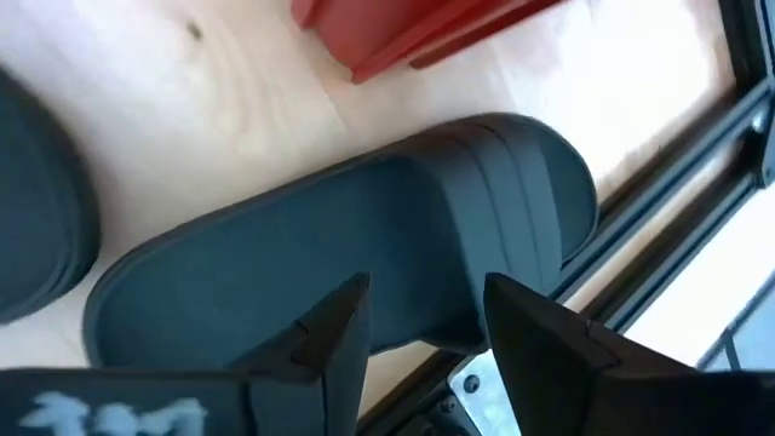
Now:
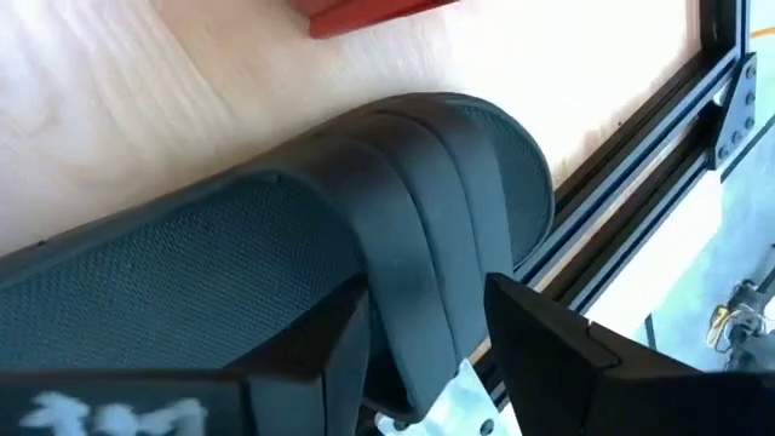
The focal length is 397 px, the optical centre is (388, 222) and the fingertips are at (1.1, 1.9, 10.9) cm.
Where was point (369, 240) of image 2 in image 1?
[457, 208]
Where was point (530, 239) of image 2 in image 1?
[579, 236]
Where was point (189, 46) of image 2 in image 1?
[326, 84]
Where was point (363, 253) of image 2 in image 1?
[453, 218]
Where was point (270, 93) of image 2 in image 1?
[375, 114]
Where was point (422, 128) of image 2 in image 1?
[490, 134]
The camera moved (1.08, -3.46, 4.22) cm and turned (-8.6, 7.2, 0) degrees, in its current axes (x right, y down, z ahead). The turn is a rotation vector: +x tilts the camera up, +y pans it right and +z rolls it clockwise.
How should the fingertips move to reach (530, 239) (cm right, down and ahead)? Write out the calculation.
Same point in image 1: (579, 236)
Lens distortion: small
With the camera's turn undone = (579, 236) rotated by (8.6, -7.2, 0) degrees = (522, 177)
Parallax in y = 177 - 239 = -62 px
Pixels from centre = 177 - 222 = -45 px
Depth = (focal length * move down - pixels from centre * move ahead) / parallax = (397 * (-3.46) - (-45) * 4.22) / (-62) = (-1373.62 - (-189.9)) / (-62) = -1183.72 / (-62) = 19.1 cm
Right of the camera = (x - centre x) * depth / focal length = (530 - 388) * 19.1 / 397 = 6.8 cm
Down from the camera = (y - centre y) * depth / focal length = (239 - 222) * 19.1 / 397 = 0.8 cm
From the fingertips = (right, down, depth) - fingertips = (6.8, 0.8, 19.1) - (1.1, 1.9, 10.9) = (5.7, -1.1, 8.2) cm
Is that point where the fingertips would close? no
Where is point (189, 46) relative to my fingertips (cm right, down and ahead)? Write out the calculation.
Same point in image 1: (326, 84)
Lens distortion: small
With the camera's turn undone = (326, 84) rotated by (8.6, -7.2, 0) degrees = (267, 8)
Parallax in x = 267 - 189 = 78 px
Pixels from centre = 267 - 388 = -121 px
Depth = (focal length * move right - pixels from centre * move ahead) / parallax = (397 * 1.08 - (-121) * 4.22) / 78 = (428.76 - (-510.62)) / 78 = 939.38 / 78 = 12.0 cm
Right of the camera = (x - centre x) * depth / focal length = (189 - 388) * 12.0 / 397 = -6.0 cm
Down from the camera = (y - centre y) * depth / focal length = (46 - 222) * 12.0 / 397 = -5.3 cm
From the fingertips = (right, down, depth) - fingertips = (-6.0, -5.3, 12.0) - (1.1, 1.9, 10.9) = (-7.1, -7.2, 1.1) cm
Is that point where the fingertips would close? no
